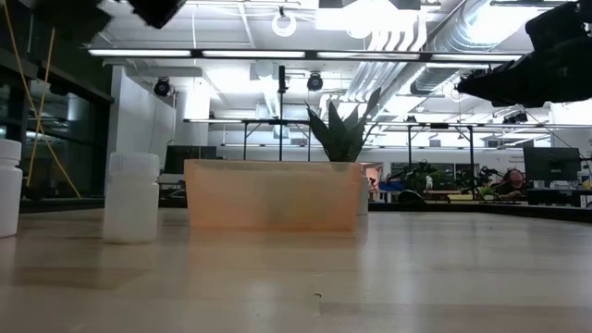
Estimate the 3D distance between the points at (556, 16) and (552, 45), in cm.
3.4
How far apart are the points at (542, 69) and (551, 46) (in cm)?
4.9
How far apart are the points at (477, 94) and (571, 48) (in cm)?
11.3
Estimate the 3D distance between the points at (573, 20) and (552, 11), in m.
0.030
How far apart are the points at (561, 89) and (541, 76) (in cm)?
3.7
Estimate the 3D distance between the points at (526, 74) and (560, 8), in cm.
7.9
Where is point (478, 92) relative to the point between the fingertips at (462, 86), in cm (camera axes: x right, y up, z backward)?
1.4, -1.2, 1.4
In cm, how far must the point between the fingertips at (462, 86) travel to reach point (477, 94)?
2.5
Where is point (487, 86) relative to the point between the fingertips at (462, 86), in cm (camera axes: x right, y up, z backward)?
2.2, -0.5, 2.0
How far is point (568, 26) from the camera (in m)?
0.341
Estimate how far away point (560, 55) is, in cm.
35.5
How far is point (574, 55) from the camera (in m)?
0.297
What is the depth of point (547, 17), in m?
0.355
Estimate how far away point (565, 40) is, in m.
0.354
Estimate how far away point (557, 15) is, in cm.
35.2
